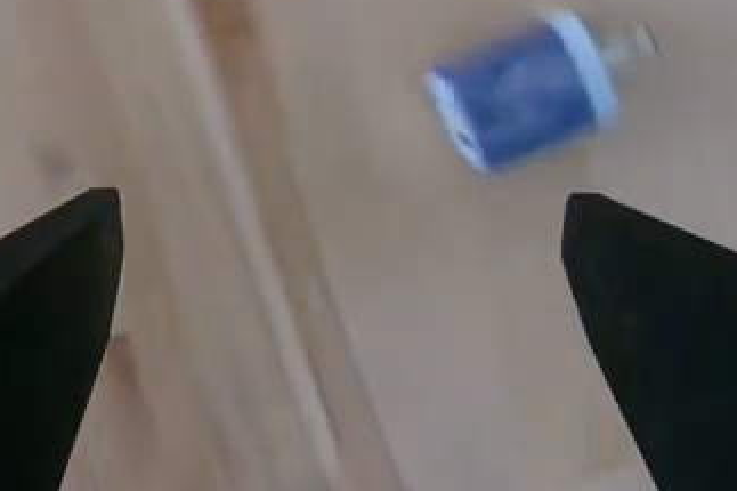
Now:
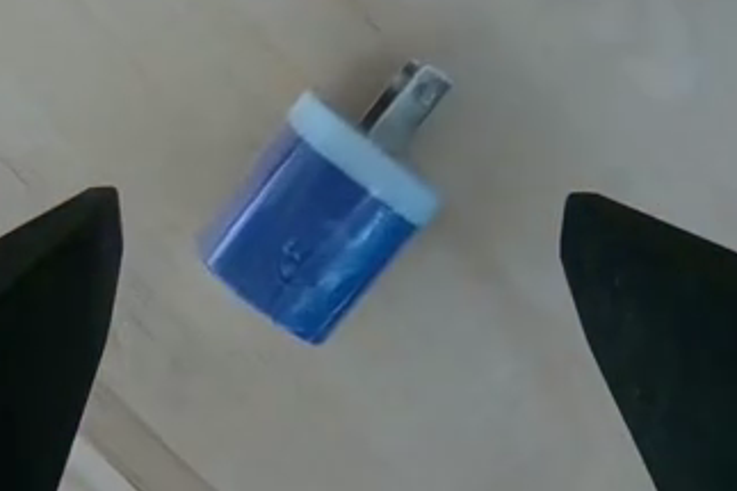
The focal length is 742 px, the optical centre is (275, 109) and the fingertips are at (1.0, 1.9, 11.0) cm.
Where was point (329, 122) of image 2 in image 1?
[580, 34]
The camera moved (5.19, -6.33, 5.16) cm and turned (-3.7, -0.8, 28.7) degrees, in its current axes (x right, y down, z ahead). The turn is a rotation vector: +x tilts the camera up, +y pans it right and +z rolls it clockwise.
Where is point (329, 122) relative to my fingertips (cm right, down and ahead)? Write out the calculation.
In image 1: (580, 34)
Lens distortion: small
Without the rotation = (580, 34) rotated by (3.7, 0.8, -28.7) degrees = (509, -157)
Disparity in y = -157 - 122 = -279 px
Pixels from centre = -157 - 109 = -266 px
Depth = (focal length * move down - pixels from centre * move ahead) / disparity = (742 * (-6.33) - (-266) * 5.16) / (-279) = (-4696.86 - (-1372.56)) / (-279) = -3324.3 / (-279) = 11.9 cm
Right of the camera = (x - centre x) * depth / focal length = (329 - 275) * 11.9 / 742 = 0.9 cm
Down from the camera = (y - centre y) * depth / focal length = (122 - 109) * 11.9 / 742 = 0.2 cm
Offset = (right, down, depth) - fingertips = (0.9, 0.2, 11.9) - (1.0, 1.9, 11.0) = (-0.1, -1.7, 0.9) cm
Between the fingers? maybe
